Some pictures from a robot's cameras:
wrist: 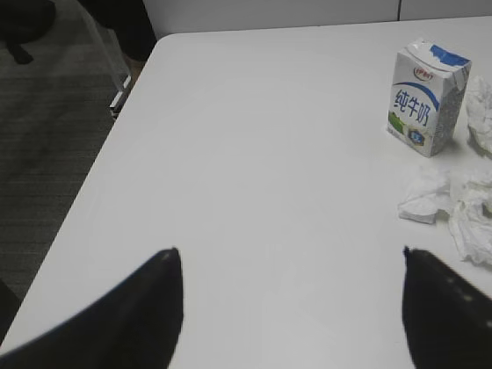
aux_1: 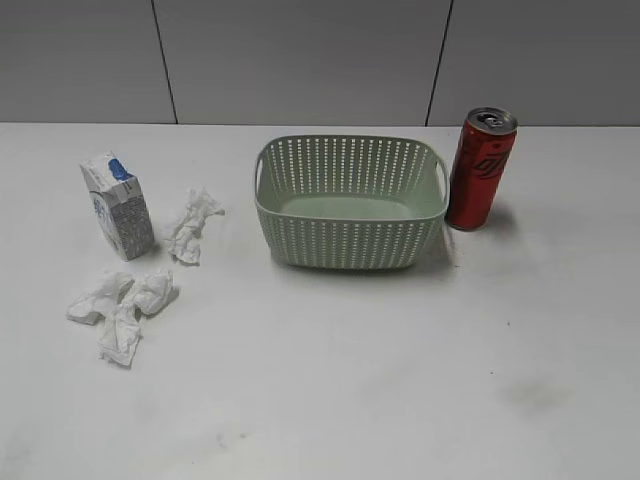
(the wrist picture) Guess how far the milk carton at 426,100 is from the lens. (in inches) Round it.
Around 18 inches.
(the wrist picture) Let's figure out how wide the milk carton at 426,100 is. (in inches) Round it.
Around 3 inches.
